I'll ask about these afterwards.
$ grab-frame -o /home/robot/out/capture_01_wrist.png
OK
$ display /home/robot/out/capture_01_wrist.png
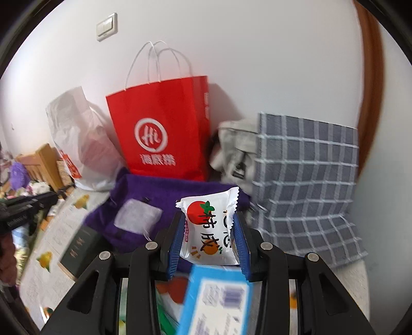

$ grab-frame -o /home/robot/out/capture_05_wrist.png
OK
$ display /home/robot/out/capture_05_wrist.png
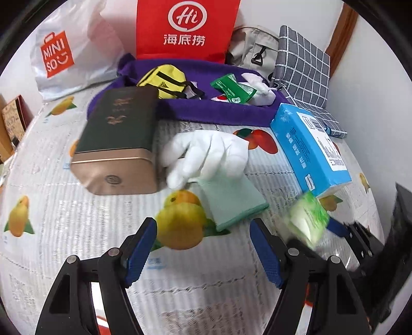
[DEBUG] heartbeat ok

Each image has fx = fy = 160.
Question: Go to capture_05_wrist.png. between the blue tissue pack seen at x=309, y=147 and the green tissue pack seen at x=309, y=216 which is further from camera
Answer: The blue tissue pack.

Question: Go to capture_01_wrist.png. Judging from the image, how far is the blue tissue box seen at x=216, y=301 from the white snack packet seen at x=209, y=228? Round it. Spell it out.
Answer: Thirteen centimetres.

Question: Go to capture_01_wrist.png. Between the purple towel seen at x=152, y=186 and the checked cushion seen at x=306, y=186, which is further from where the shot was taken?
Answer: The purple towel.

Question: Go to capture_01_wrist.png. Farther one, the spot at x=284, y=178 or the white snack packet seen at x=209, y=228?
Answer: The spot at x=284, y=178.

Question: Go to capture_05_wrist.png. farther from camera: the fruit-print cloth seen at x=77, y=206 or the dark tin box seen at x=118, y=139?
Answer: The fruit-print cloth.

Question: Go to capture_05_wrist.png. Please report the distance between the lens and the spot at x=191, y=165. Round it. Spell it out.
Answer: Sixteen centimetres.

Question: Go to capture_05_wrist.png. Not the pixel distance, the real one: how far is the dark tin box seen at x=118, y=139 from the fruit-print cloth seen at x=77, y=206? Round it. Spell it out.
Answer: Ten centimetres.

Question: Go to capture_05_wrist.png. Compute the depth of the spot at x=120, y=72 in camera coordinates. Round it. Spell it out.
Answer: Twenty-four centimetres.

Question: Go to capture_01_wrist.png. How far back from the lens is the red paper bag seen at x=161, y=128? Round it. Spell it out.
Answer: Thirty-three centimetres.

